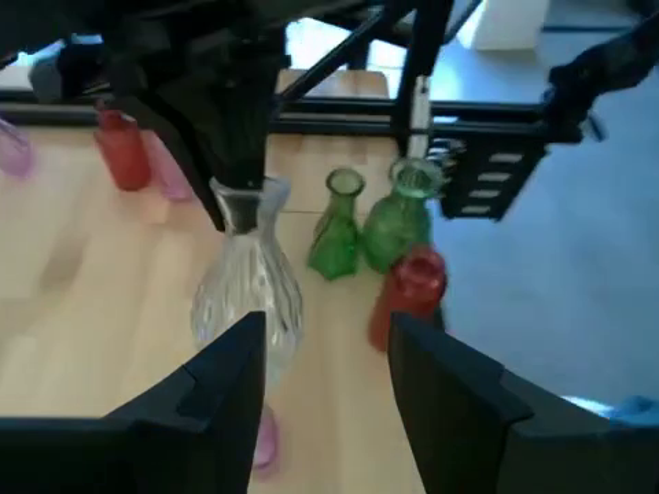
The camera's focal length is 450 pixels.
(1) Relative to my fingertips, how far to the side is the red vase at (415, 280)?
Solution: right 3.8 inches
(2) How far ahead, along the approach direction, is the red vase at (415, 280) from the gripper fingers?
Solution: about 9.3 inches
